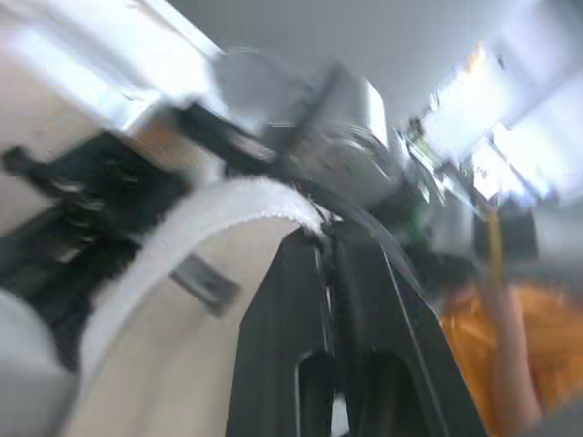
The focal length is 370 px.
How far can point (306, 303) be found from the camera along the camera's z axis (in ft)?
0.205

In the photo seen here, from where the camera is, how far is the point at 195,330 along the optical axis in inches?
8.63

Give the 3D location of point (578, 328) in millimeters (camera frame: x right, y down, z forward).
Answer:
(694, 266, 876)

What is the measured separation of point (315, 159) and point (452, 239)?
132mm

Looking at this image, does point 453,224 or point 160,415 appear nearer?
point 160,415

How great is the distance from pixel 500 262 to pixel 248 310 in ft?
0.810

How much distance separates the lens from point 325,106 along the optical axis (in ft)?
0.627

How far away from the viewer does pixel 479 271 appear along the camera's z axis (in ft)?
0.875

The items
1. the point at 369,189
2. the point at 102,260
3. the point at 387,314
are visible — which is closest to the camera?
the point at 387,314

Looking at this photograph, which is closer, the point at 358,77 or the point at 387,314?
the point at 387,314

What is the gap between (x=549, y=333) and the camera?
905 millimetres

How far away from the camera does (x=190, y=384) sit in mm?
200

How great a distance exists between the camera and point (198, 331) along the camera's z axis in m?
0.220

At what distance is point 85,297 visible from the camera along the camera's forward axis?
0.467 ft

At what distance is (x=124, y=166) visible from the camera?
14.7 centimetres

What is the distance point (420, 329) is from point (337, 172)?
14.4 centimetres

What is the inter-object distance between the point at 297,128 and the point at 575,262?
0.211 meters

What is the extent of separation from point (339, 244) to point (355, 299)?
0.61 inches

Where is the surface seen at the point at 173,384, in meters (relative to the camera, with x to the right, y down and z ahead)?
(-0.062, 0.088, 0.194)

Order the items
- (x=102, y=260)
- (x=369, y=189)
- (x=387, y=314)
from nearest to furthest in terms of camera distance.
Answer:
(x=387, y=314)
(x=102, y=260)
(x=369, y=189)

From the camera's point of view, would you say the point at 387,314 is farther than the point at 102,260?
No

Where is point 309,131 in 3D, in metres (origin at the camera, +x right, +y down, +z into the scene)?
(0.009, -0.044, 0.186)
